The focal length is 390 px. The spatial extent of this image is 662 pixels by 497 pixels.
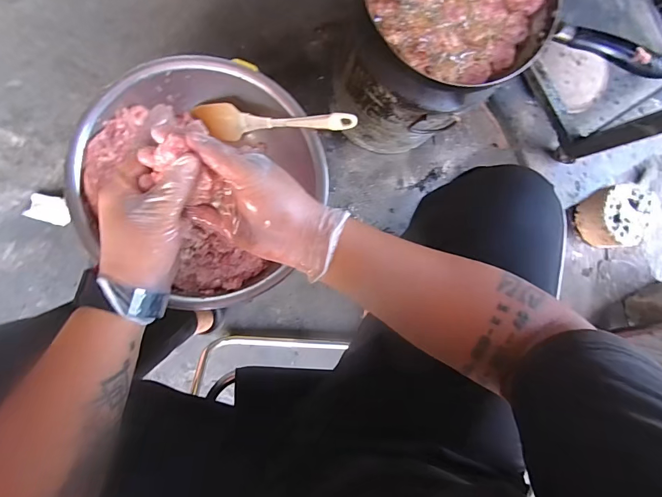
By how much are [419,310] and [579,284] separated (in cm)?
82.8

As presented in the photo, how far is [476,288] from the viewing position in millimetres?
322

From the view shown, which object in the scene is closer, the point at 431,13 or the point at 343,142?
the point at 431,13

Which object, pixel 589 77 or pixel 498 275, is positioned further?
pixel 589 77

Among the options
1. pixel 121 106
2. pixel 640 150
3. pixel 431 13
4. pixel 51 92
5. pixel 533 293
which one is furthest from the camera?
pixel 640 150

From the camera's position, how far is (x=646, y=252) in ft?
3.389

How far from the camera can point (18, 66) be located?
2.347 ft

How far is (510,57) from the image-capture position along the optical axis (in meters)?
0.570

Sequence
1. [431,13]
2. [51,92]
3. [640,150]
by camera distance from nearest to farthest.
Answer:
[431,13] → [51,92] → [640,150]

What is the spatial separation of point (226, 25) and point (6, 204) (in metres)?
0.563

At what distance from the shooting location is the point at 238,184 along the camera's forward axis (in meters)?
0.321

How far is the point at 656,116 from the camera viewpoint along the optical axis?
580 millimetres

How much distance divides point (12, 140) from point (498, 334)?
90.1 cm

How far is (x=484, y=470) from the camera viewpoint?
13.98 inches

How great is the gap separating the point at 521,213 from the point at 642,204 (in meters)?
0.721

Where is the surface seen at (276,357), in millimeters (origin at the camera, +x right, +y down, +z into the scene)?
(-119, 235, 844)

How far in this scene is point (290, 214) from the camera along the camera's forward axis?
333mm

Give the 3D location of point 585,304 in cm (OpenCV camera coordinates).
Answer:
(63.4, 14.0, 97.4)

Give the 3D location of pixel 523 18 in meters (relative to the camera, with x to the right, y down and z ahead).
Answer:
(0.284, -0.340, 0.577)

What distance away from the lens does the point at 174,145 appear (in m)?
0.319

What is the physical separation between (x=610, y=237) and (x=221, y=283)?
0.885 meters

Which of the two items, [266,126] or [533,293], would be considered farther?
[266,126]

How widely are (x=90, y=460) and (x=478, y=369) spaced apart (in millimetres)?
316
